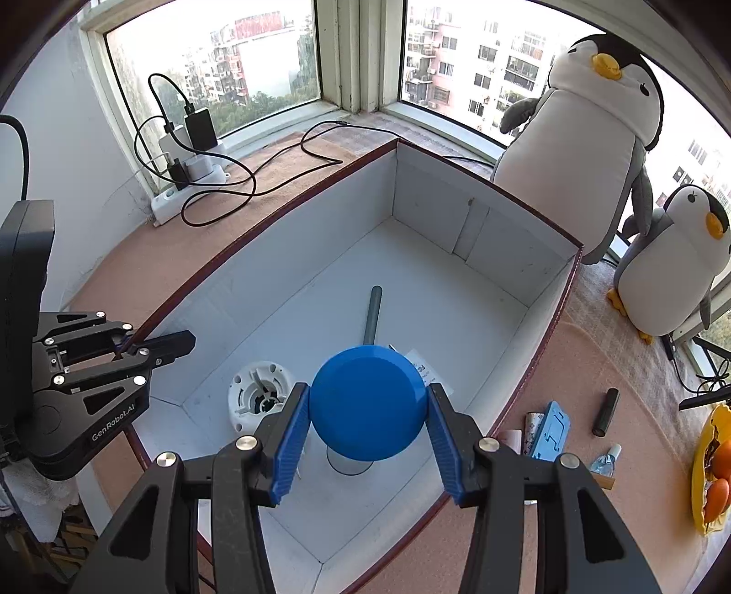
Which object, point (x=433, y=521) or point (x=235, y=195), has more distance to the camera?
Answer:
point (x=235, y=195)
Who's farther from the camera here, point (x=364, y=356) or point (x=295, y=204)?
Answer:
point (x=295, y=204)
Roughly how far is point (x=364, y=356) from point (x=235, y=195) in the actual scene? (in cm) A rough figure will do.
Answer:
34cm
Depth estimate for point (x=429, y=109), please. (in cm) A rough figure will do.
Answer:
43cm
